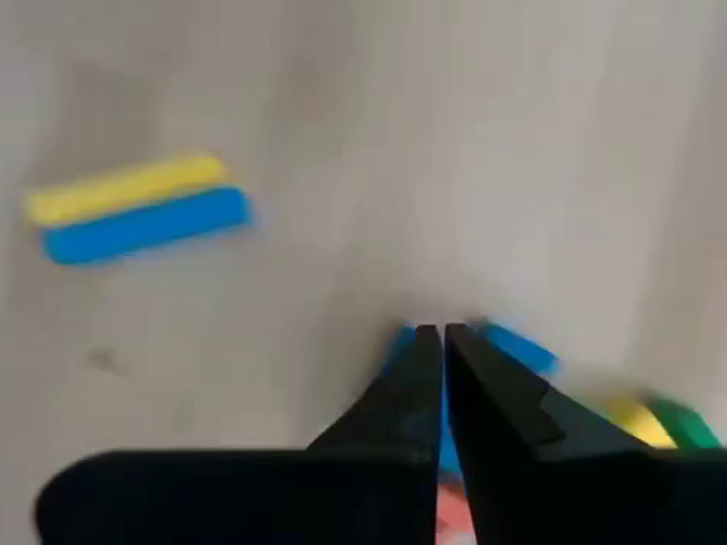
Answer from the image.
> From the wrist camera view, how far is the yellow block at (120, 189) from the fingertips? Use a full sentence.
Right now, the yellow block at (120, 189) is 153 millimeters from the gripper tips.
